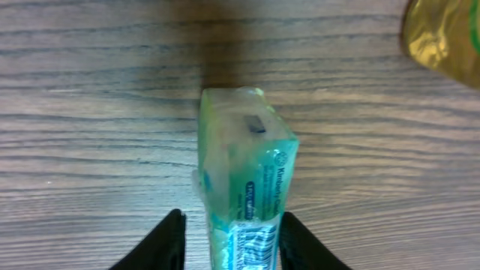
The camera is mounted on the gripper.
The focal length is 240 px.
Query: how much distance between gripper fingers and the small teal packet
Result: 2.7 cm
